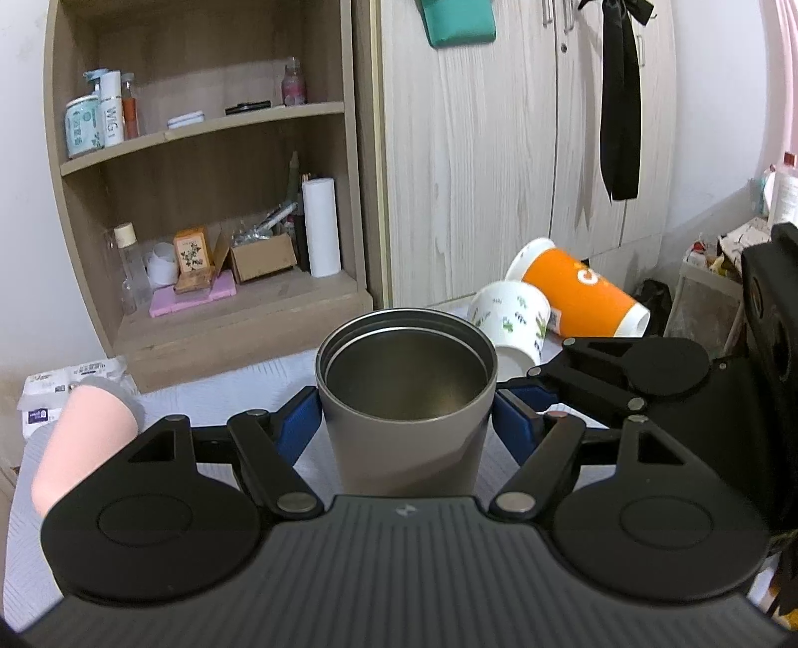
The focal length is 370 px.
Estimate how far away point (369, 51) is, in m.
0.447
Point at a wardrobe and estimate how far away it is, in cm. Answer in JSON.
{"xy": [478, 142], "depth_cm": 57.3}
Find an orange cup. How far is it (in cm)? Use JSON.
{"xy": [588, 307], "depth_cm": 30.2}
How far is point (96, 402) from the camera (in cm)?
17.7
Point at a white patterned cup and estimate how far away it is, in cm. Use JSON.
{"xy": [511, 311], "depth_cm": 28.1}
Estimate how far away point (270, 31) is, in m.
0.592
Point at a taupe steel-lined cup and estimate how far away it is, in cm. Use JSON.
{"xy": [405, 381], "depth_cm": 16.9}
